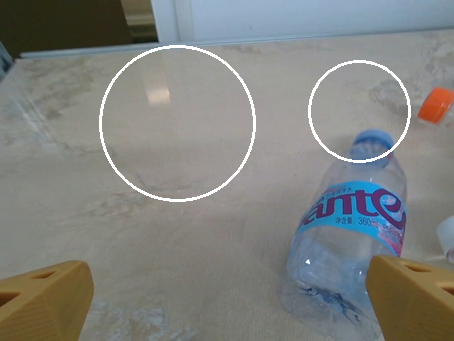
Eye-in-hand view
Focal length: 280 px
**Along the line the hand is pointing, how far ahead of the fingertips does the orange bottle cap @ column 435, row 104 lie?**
around 17.4 cm

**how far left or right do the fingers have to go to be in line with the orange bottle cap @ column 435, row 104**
18.5 cm right

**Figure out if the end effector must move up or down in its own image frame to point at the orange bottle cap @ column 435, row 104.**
up

